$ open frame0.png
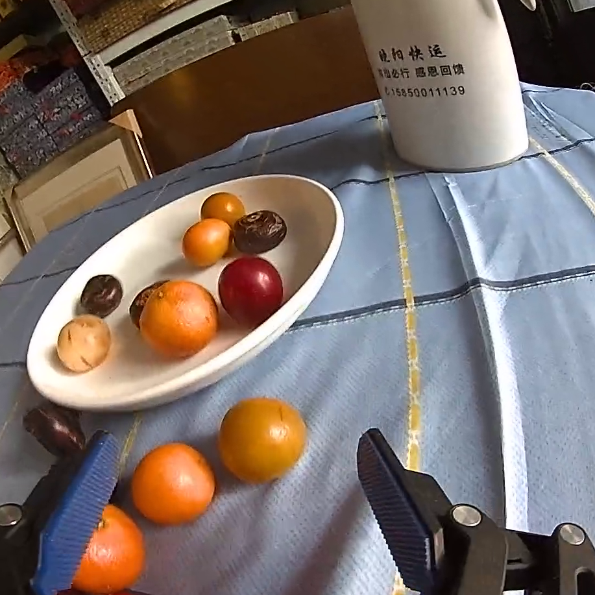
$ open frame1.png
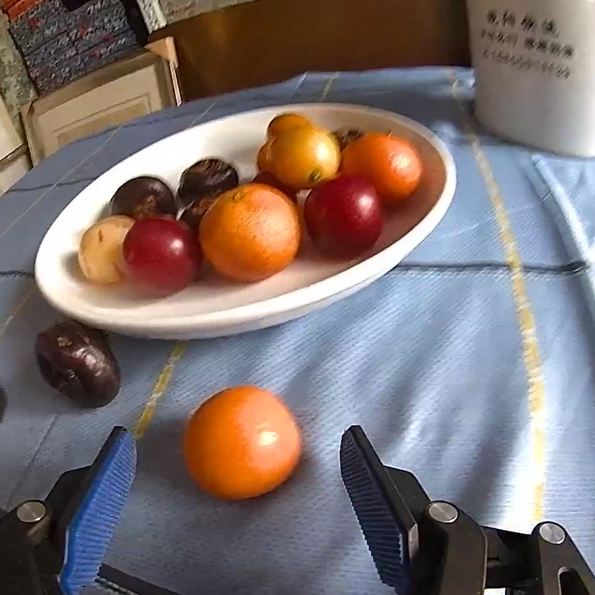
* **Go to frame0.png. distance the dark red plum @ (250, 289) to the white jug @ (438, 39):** 24.4 cm
